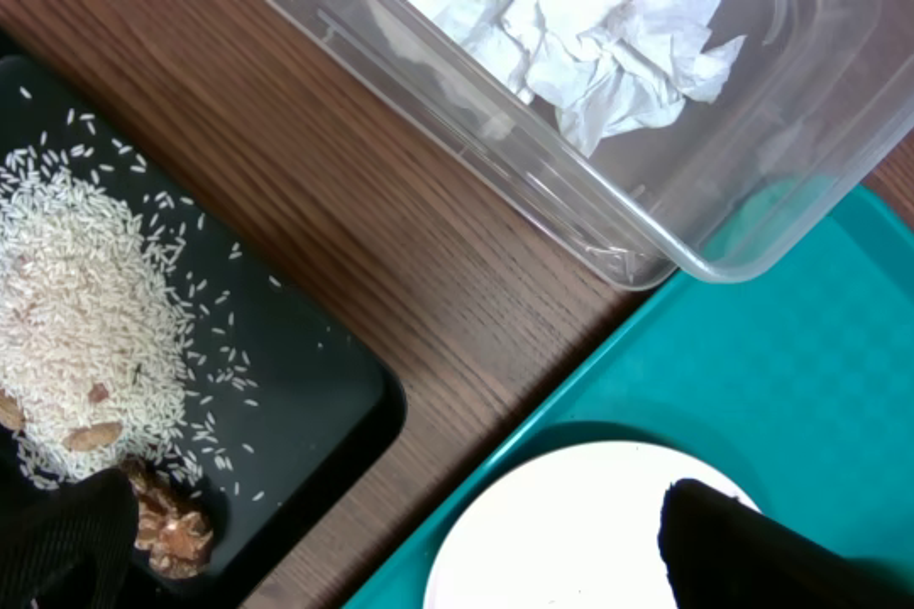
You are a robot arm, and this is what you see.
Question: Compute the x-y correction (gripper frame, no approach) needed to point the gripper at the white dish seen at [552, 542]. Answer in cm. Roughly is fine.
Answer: right: 8 / down: 17

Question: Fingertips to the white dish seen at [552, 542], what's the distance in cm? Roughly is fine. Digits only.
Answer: 23

